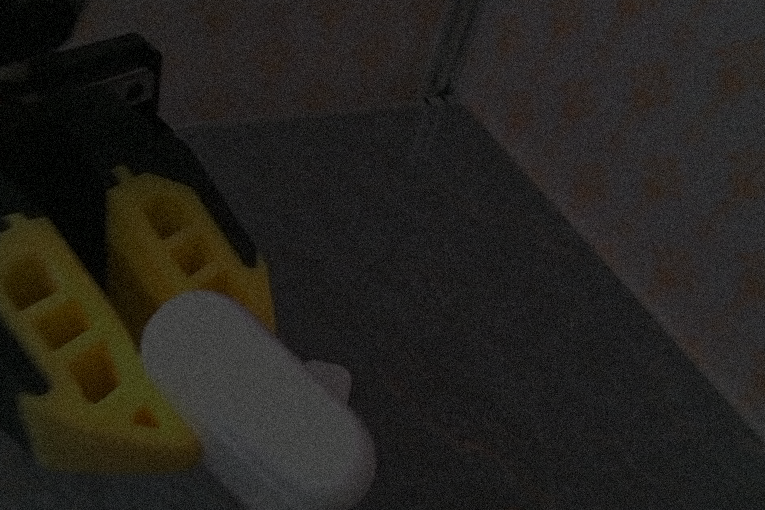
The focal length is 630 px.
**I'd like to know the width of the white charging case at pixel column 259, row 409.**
0.032 m

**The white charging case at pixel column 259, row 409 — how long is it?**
0.059 m

